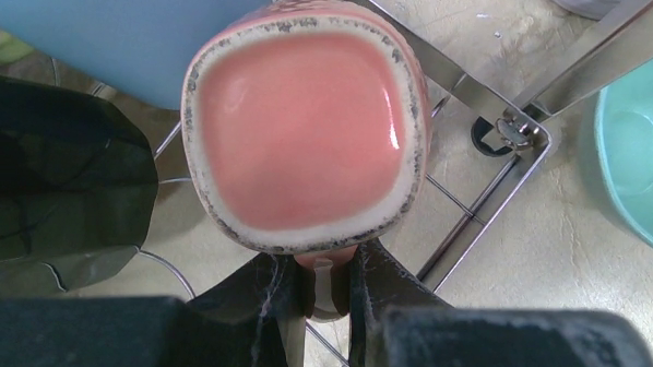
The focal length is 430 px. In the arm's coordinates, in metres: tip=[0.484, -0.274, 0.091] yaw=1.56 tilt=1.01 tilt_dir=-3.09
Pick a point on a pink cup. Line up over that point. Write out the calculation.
Pink cup: pixel (307, 130)
Going straight down, the gripper lands at: (331, 221)
Offset right in the picture ≈ 0.006 m (measured in the arm's xy plane; from this camera angle, the point appears left of the landing spot)
Offset up in the picture ≈ 0.016 m
Picture right, in the arm's axes = (cos(yaw), sin(yaw)) = (cos(1.56), sin(1.56)) = (0.011, 1.000)
Picture up, in the arm's axes = (-sin(yaw), cos(yaw)) = (-1.000, 0.011)
Move = offset right × picture right + offset up × picture up = 0.006 × (0.011, 1.000) + 0.016 × (-1.000, 0.011) = (-0.016, 0.006) m
Goal = tip + move = (0.484, -0.274) + (-0.016, 0.006) = (0.468, -0.268) m
Length of the move = √((-0.016)² + 0.006²) = 0.017 m
Lined up already (within 0.02 m)? 0.017 < 0.02, so yes
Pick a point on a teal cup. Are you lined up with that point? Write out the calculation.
Teal cup: pixel (639, 129)
Going straight down, the gripper lands at: (331, 221)
Offset right in the picture ≈ 0.145 m
Offset up in the picture ≈ 0.046 m
Picture right, in the arm's axes = (cos(yaw), sin(yaw)) = (cos(1.56), sin(1.56)) = (0.011, 1.000)
Picture up, in the arm's axes = (-sin(yaw), cos(yaw)) = (-1.000, 0.011)
Move = offset right × picture right + offset up × picture up = 0.145 × (0.011, 1.000) + 0.046 × (-1.000, 0.011) = (-0.044, 0.146) m
Goal = tip + move = (0.484, -0.274) + (-0.044, 0.146) = (0.440, -0.128) m
Length of the move = √((-0.044)² + 0.146²) = 0.152 m
Lined up (within 0.02 m)? 0.152 ≥ 0.02, so no
